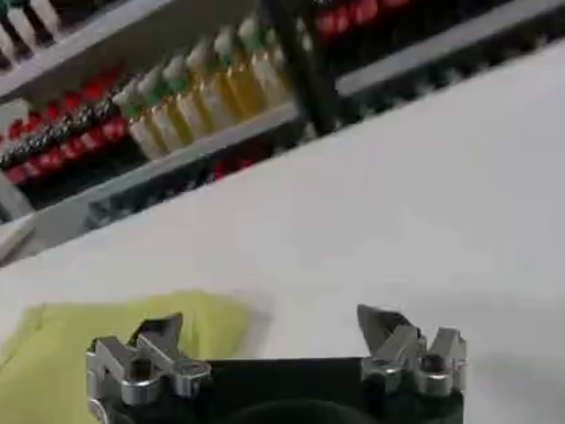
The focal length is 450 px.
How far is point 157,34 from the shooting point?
1.347 m

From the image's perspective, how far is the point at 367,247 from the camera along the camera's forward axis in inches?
14.13

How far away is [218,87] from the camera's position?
110.7 cm

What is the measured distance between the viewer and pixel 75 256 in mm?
628

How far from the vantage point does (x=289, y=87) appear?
1.017m

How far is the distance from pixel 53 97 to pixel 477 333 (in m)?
1.532

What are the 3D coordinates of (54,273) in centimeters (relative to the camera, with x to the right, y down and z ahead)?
(-32.2, 8.6, 60.6)

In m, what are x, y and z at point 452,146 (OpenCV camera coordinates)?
(0.164, -0.063, 0.439)

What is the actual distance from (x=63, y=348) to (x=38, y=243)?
2.374ft

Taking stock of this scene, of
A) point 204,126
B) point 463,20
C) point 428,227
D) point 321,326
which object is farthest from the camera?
point 204,126

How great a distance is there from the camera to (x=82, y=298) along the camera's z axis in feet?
1.631

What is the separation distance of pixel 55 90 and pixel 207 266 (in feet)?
4.186

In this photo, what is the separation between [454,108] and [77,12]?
38.77 inches

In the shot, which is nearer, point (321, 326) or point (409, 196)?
point (321, 326)

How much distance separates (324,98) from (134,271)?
64.1 centimetres

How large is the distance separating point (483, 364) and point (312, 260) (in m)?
0.168

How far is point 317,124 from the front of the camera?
1.019m

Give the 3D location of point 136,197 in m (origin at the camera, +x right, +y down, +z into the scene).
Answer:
(-0.483, -0.046, 1.444)

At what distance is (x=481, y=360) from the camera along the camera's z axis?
0.763ft

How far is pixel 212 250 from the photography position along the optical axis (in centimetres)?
46.6

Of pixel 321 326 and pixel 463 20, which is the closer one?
pixel 321 326

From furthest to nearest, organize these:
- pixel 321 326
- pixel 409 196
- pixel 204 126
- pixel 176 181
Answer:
pixel 176 181
pixel 204 126
pixel 409 196
pixel 321 326

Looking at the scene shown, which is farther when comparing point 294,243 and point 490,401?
point 294,243
